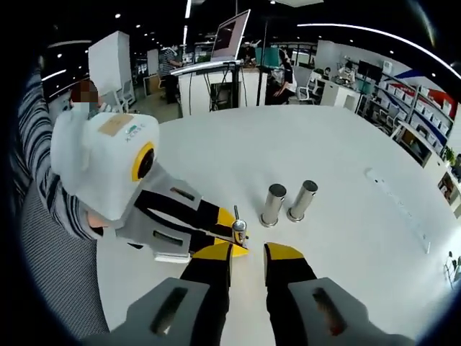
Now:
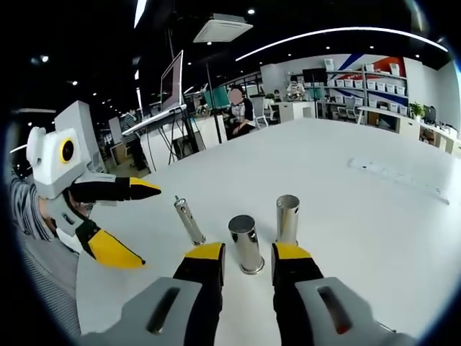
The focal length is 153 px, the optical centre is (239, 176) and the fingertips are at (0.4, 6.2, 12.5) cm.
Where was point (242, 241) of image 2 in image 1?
[274, 202]
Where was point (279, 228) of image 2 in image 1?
[296, 200]
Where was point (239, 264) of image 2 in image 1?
[259, 215]
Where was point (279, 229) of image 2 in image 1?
[296, 201]
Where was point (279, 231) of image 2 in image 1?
[296, 202]
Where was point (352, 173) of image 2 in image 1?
[364, 183]
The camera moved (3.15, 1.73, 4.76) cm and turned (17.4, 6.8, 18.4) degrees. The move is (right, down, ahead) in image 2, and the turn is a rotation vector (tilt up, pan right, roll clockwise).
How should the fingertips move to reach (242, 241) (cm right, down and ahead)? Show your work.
In image 1: (274, 202)
Lens distortion: small
With the camera's turn undone = (274, 202) rotated by (-17.4, -6.8, -18.4) degrees = (272, 241)
Parallax in x = 272 − 242 = 30 px
Pixels from centre = 272 − 239 = 33 px
Depth = (focal length × move right − pixels from centre × move ahead) / parallax = (153 × 3.15 − 33 × 4.76) / 30 = (481.95 − 157.08) / 30 = 324.87 / 30 = 10.8 cm
Right of the camera ≈ 0.2 cm
Down from the camera ≈ 4.9 cm
From the fingertips = (right, down, depth) − fingertips = (0.2, 4.9, 10.8) − (0.4, 6.2, 12.5) = (-0.2, -1.3, -1.7) cm
Between the fingers? maybe
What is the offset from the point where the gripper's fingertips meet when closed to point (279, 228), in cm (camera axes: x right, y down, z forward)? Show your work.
In image 1: (296, 200)
Lens distortion: too large to triangulate
Estimated depth ≈ 13.1 cm
Right of the camera ≈ 3.6 cm
Down from the camera ≈ 4.7 cm
From the fingertips = (right, down, depth) − fingertips = (3.6, 4.7, 13.1) − (0.4, 6.2, 12.5) = (3.2, -1.5, 0.6) cm
Between the fingers? maybe
